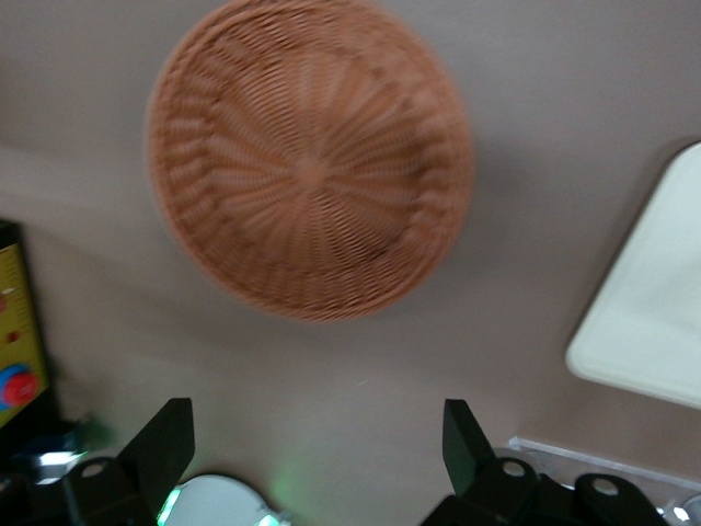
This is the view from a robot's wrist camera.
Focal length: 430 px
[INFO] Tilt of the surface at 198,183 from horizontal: 53°
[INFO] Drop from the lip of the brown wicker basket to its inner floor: 0.046 m
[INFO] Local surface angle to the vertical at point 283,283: 34°
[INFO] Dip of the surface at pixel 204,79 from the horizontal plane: 55°
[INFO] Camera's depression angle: 64°
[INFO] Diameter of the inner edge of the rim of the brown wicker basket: 0.278 m
